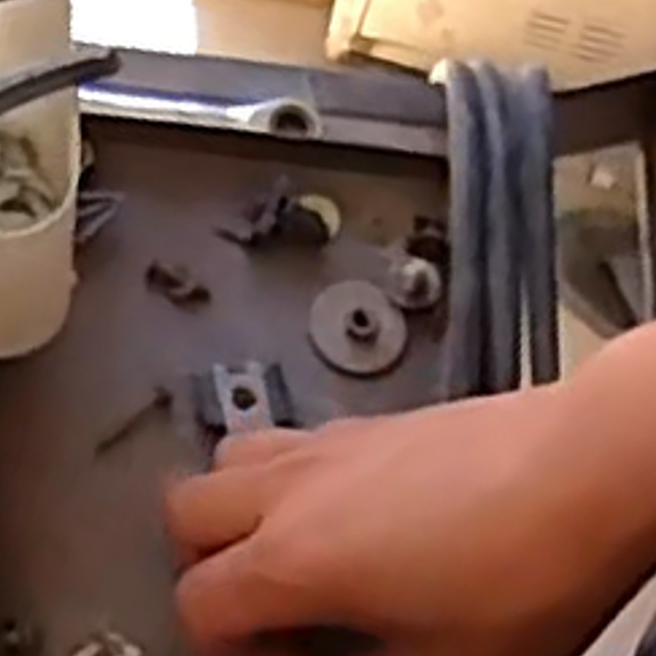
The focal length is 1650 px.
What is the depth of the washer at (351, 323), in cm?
52.4
